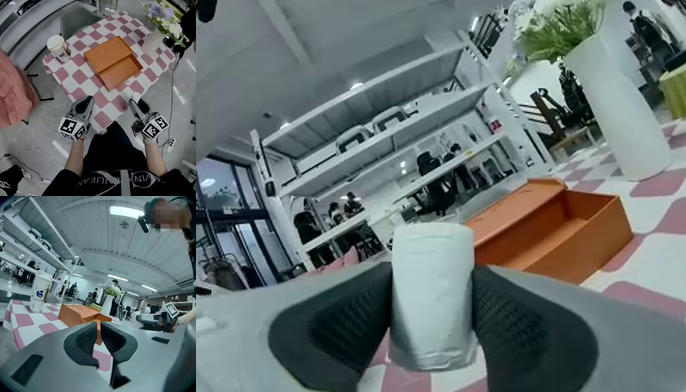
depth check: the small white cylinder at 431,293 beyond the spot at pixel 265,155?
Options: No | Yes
No
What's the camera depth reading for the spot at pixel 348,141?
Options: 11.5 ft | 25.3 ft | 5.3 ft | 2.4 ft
5.3 ft
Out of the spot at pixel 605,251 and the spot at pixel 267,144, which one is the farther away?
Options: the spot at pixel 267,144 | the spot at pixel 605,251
the spot at pixel 267,144
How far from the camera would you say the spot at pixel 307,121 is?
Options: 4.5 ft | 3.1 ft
4.5 ft
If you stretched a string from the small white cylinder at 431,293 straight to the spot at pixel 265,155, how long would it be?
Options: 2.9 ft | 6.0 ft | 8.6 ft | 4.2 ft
6.0 ft
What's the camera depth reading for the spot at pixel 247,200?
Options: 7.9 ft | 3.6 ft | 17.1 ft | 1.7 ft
17.1 ft
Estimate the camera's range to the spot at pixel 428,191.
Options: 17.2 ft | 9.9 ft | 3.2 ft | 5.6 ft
9.9 ft
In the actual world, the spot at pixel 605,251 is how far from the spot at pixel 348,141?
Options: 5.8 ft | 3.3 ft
5.8 ft
